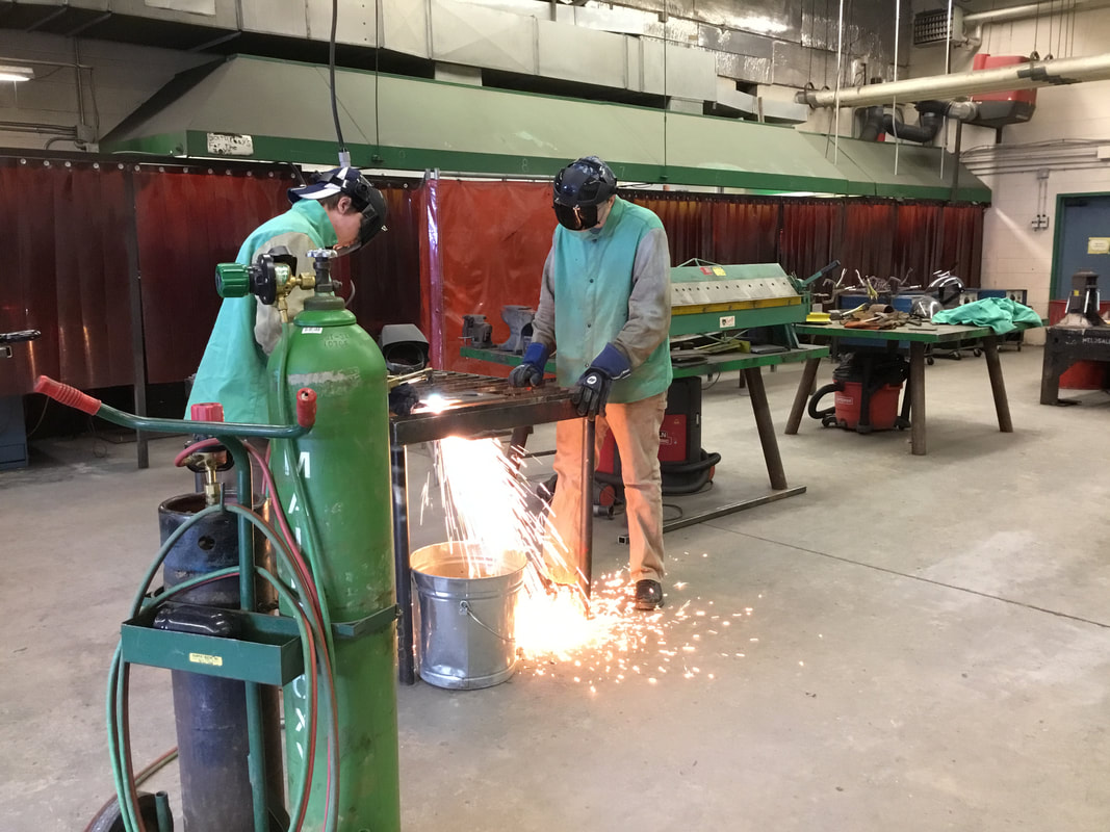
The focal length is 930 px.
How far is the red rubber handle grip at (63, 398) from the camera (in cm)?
134.1
